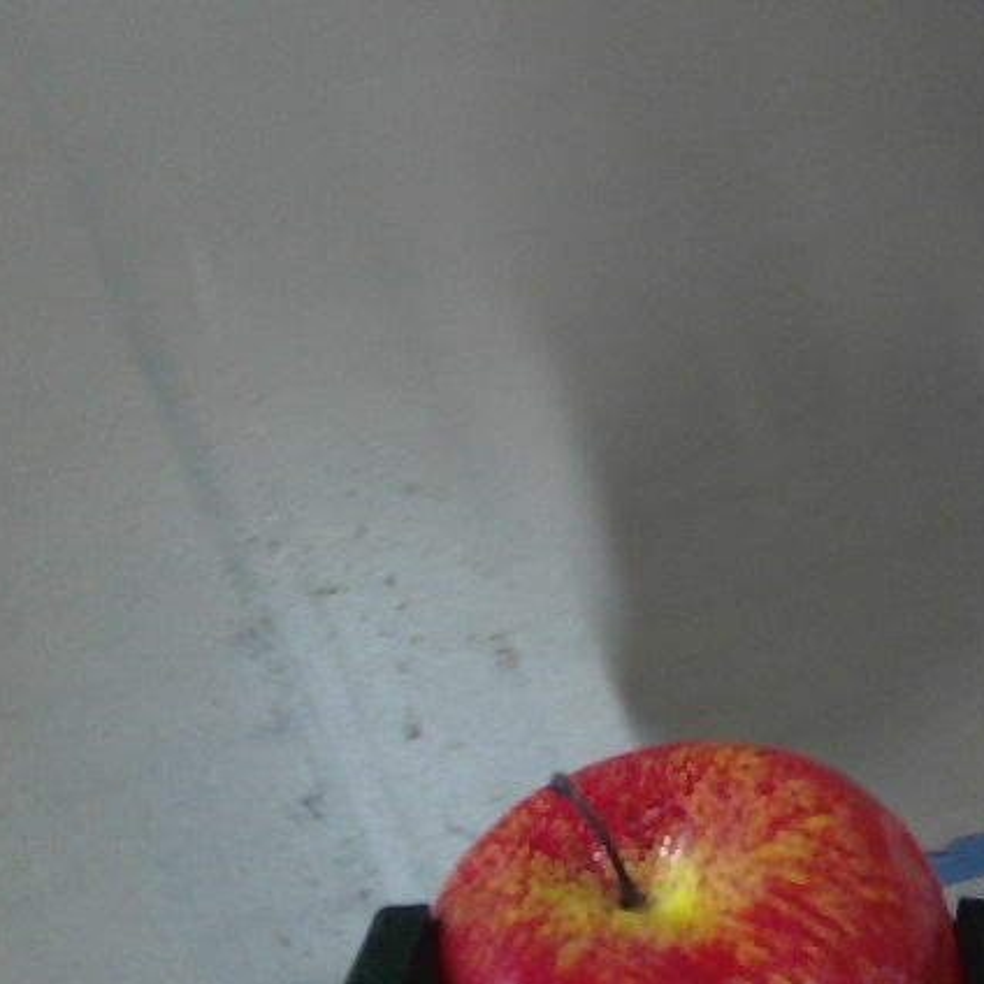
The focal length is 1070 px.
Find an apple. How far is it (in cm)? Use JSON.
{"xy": [702, 927], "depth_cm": 12.4}
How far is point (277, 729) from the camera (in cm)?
22.6
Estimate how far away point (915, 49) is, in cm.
18.5
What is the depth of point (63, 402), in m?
0.212
